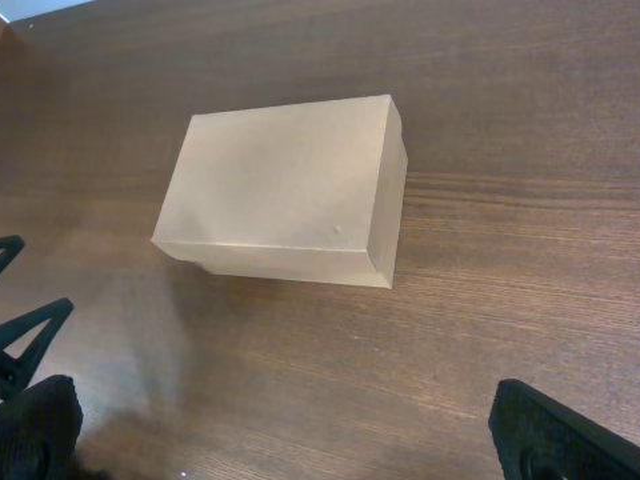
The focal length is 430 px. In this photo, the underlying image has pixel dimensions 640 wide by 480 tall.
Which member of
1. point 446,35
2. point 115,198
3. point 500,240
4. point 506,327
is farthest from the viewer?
point 115,198

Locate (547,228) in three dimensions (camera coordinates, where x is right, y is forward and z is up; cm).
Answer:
(18.7, 37.1, 0.9)

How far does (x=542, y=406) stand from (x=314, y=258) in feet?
0.87

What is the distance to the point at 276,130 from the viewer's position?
37.4 cm

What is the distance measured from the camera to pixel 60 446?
0.274 ft

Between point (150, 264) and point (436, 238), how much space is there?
1.063 feet

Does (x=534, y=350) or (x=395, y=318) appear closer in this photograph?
(x=534, y=350)

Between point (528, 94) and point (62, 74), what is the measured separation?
2.473 feet

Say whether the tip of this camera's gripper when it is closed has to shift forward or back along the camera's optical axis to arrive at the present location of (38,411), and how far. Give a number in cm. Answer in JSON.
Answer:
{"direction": "back", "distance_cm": 1.9}

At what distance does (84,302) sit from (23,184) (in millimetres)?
285

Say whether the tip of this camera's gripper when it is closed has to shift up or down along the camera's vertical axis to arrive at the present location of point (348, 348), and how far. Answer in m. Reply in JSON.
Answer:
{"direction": "down", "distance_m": 0.061}

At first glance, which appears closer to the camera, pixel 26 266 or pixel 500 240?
pixel 500 240

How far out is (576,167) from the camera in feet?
1.25

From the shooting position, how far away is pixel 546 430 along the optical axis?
0.08m

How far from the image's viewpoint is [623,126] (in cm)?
38.3

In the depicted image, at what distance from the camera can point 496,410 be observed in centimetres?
9.7

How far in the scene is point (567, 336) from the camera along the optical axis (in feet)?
1.10

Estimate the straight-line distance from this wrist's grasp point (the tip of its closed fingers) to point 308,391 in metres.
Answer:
0.30

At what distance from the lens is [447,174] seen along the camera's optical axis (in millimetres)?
419

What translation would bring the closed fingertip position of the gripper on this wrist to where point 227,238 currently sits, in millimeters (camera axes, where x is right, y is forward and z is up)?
(-69, 255, 36)

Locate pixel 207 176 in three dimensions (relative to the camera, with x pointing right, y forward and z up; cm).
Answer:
(-10.1, 38.2, 5.7)

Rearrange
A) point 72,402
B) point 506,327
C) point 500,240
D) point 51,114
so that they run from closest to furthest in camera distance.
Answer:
point 72,402, point 506,327, point 500,240, point 51,114

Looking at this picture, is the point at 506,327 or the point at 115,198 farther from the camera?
the point at 115,198

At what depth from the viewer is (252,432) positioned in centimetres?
38.5

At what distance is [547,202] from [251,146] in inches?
10.10

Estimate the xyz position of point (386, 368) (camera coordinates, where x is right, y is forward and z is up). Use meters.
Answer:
(0.055, 0.369, -0.108)

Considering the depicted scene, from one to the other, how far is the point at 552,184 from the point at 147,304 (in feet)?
1.39
